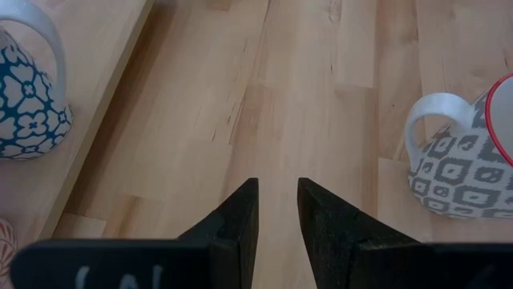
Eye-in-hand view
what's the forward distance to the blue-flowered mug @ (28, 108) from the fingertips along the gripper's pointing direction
7 cm.
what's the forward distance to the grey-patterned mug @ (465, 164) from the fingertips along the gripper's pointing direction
5 cm.
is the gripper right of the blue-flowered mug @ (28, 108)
Yep.
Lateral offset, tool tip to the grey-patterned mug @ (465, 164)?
12 cm right.
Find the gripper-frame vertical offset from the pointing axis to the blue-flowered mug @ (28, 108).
2 cm up.
